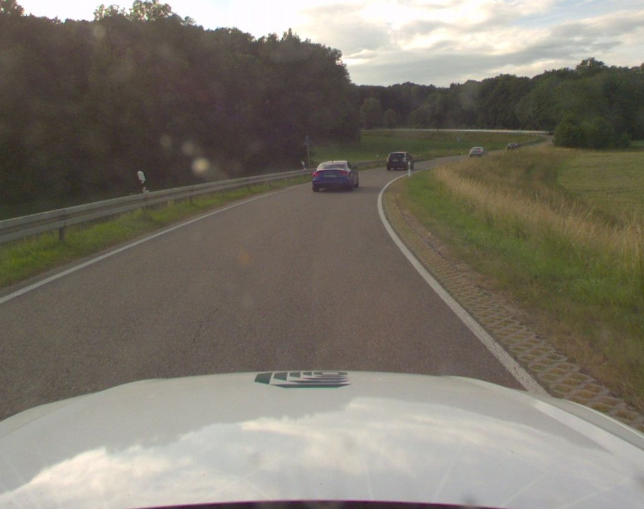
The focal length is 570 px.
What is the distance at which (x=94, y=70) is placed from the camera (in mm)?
68819

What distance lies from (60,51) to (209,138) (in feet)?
67.6

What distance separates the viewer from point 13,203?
5944 centimetres

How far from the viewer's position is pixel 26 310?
19.7ft

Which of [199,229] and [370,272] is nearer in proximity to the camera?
[370,272]

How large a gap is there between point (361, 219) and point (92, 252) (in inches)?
282

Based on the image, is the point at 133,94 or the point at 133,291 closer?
the point at 133,291

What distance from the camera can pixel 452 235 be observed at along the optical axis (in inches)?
445

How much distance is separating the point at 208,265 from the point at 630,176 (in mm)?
55898

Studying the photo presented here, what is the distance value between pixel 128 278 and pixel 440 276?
13.5 ft

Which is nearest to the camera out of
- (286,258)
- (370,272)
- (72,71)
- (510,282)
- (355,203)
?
(510,282)

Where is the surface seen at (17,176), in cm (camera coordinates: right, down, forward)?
(-3365, -838, 6031)

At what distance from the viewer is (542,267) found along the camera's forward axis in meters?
7.80

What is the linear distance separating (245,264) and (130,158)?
64942 millimetres

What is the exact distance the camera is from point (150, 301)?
6347 mm

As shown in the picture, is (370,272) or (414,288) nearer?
(414,288)

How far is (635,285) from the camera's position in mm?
7098

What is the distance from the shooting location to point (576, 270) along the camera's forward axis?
25.5ft

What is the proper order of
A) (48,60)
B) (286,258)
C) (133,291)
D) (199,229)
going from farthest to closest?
1. (48,60)
2. (199,229)
3. (286,258)
4. (133,291)

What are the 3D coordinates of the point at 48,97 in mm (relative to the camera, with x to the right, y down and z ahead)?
(-29738, -16585, 58096)

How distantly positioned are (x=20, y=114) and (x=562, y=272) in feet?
212

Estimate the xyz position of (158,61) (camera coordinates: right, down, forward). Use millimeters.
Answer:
(-19707, -22519, 64195)

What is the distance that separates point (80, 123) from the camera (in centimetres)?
5953
